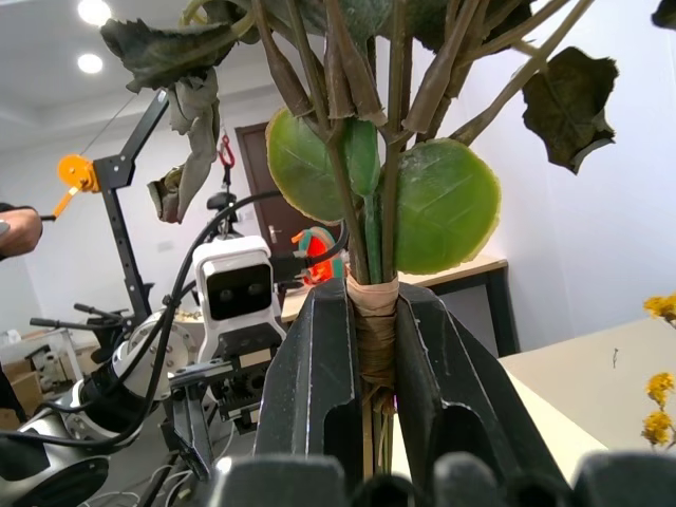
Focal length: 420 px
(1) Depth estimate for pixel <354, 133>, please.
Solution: Around 77 millimeters
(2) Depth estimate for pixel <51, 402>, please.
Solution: Around 325 millimeters
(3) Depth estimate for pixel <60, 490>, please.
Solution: Around 303 millimeters
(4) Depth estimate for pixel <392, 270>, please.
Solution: Around 83 millimeters
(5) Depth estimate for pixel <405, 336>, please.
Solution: Around 78 millimeters
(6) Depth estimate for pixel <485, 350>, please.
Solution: Around 70 millimeters
